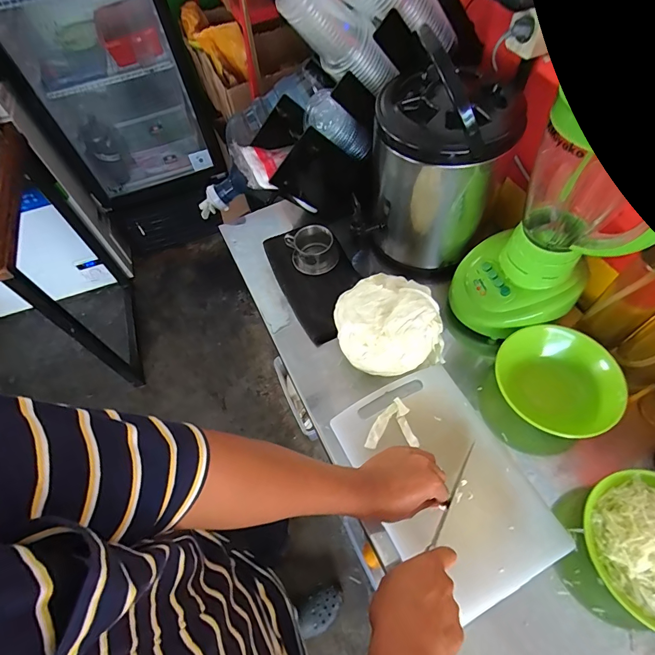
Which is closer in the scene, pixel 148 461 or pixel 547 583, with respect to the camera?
pixel 148 461

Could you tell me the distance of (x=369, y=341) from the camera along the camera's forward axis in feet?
1.916

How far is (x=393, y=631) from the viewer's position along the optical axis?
0.354 metres

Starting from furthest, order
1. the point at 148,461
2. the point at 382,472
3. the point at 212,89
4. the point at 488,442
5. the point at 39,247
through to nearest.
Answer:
1. the point at 39,247
2. the point at 212,89
3. the point at 488,442
4. the point at 382,472
5. the point at 148,461

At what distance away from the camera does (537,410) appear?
1.818 feet

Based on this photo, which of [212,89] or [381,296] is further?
[212,89]

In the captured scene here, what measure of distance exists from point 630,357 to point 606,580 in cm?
29.8

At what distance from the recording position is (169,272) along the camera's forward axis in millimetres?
1692

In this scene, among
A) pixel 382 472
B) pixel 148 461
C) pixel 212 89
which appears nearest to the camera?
pixel 148 461

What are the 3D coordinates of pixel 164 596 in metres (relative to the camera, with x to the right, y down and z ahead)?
(-0.118, 0.195, 0.280)

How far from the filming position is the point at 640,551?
44.1cm

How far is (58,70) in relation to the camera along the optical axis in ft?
4.524

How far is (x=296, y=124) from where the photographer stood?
725 mm

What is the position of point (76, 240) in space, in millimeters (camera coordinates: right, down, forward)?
(-979, -341, 1509)

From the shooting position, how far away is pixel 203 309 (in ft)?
5.430

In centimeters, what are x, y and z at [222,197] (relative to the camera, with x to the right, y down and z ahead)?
(-28.2, -34.8, 103.4)

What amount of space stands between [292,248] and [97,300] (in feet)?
4.471

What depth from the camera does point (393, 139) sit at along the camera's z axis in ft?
1.889

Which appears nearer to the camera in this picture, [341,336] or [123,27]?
[341,336]

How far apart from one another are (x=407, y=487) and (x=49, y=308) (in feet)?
3.596

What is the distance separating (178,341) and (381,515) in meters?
1.357

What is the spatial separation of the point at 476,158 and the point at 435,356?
0.299m

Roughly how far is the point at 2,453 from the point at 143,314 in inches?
62.14
